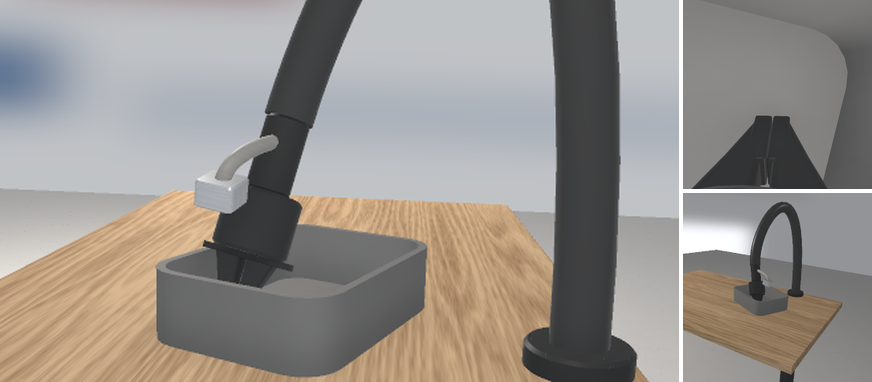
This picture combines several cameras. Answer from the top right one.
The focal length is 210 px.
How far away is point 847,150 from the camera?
10.6 centimetres

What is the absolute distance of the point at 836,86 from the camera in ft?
0.398

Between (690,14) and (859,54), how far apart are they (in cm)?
8.8

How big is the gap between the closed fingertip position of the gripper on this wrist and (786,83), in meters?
0.027

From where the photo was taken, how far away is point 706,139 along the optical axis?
11.8 cm

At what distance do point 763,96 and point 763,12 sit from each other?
0.145 feet

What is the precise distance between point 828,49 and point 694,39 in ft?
0.241

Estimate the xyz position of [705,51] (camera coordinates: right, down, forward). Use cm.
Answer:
(-3.8, -2.3, 11.1)

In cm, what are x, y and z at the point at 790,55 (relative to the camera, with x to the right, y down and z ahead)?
(0.8, -2.2, 11.6)

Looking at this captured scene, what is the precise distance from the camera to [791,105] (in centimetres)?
12.0

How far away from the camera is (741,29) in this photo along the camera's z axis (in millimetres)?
111

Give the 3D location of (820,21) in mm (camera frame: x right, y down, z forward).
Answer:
(20, -34, 95)

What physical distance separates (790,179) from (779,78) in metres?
0.059

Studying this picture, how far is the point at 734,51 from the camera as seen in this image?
0.369 ft

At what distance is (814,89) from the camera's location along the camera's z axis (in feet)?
0.394

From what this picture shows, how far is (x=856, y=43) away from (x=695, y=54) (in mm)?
82

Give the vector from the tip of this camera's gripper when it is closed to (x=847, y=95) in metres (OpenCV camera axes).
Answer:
(0.043, -0.019, 0.002)

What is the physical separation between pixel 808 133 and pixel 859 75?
4.5 centimetres

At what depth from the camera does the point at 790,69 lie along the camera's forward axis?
11.7cm

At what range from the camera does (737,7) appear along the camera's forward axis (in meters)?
0.104
